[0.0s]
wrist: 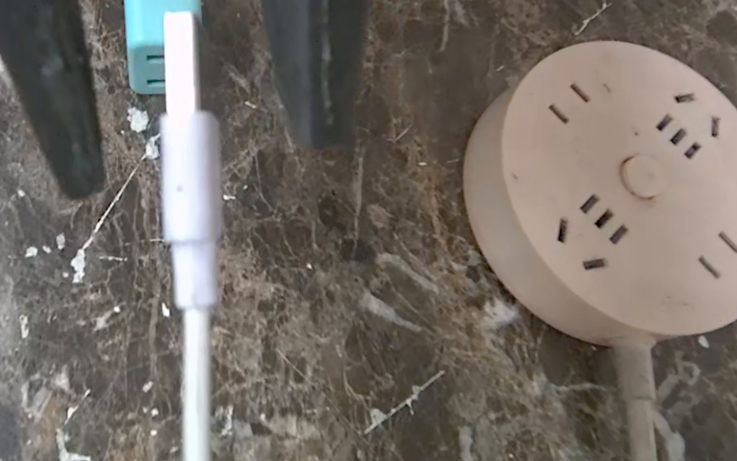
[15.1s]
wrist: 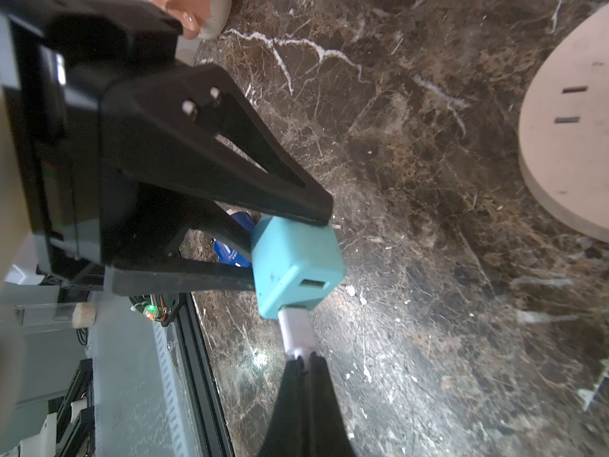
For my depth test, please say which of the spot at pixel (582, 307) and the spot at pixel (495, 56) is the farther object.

The spot at pixel (495, 56).

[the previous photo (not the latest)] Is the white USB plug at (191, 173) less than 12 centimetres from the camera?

Yep.

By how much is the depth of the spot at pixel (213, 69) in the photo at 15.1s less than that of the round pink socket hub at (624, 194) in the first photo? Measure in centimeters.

14.1 centimetres.

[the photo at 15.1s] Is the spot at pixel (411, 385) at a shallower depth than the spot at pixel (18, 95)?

Nope.

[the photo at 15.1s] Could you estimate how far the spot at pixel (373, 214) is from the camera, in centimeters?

19.9 centimetres.

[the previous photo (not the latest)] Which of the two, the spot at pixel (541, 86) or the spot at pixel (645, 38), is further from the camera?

The spot at pixel (645, 38).

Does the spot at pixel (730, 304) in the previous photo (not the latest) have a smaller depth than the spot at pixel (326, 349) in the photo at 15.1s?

Nope.

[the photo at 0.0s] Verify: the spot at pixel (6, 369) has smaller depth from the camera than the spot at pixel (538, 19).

Yep.

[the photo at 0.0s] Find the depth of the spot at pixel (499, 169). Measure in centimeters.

23.8 centimetres.

